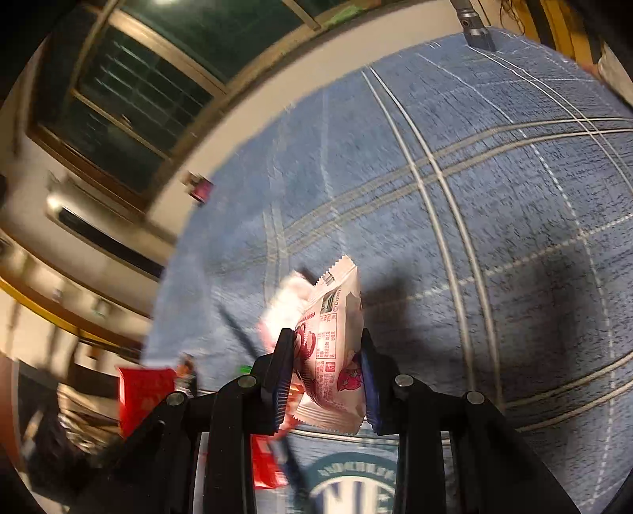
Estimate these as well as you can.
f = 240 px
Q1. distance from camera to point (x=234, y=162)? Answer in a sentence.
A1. That's 19.0 inches.

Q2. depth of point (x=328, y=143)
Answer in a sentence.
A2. It's 9.0 inches away.

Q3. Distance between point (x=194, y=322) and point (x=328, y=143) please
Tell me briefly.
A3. approx 12.0 inches

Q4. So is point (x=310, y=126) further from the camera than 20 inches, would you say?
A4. Nope

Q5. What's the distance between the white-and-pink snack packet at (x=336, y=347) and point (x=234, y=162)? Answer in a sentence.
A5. They're about 20.5 inches apart.

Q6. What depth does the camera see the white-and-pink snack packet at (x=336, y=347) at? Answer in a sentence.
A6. That's 3.6 inches.

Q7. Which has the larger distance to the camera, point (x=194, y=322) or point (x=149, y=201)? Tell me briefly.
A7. Probably point (x=149, y=201).

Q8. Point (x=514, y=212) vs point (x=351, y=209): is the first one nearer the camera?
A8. Yep

